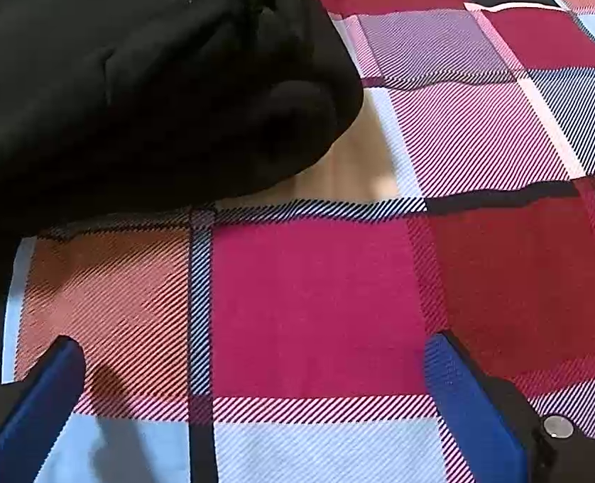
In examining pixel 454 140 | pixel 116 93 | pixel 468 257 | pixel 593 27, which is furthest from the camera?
pixel 593 27

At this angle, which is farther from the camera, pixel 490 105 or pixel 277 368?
pixel 490 105

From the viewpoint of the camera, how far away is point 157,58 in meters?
0.099

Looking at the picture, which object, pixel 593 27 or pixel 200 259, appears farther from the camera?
pixel 593 27

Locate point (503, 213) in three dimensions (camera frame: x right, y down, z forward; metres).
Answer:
(0.068, -0.008, 0.132)

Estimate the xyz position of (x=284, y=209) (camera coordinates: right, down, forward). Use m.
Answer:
(-0.004, -0.010, 0.140)

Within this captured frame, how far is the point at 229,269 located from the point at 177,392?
4.0cm

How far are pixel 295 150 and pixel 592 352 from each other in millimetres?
109

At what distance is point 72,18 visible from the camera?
135mm

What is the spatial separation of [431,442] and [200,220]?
0.319ft

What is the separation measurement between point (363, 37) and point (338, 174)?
83 mm

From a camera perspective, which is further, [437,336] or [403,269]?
[403,269]

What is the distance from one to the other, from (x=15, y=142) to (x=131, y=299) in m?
0.059

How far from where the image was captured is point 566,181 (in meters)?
0.136

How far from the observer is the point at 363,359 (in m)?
0.115

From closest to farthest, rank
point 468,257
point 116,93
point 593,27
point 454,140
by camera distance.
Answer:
point 116,93 < point 468,257 < point 454,140 < point 593,27

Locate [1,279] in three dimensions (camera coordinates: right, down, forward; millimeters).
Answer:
(-107, 16, 133)

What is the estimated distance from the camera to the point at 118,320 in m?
0.124

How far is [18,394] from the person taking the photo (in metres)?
0.075

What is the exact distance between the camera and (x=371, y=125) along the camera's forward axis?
0.155 m

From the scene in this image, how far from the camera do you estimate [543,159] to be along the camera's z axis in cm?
14.2

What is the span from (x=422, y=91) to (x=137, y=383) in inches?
5.76

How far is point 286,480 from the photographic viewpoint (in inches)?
3.98
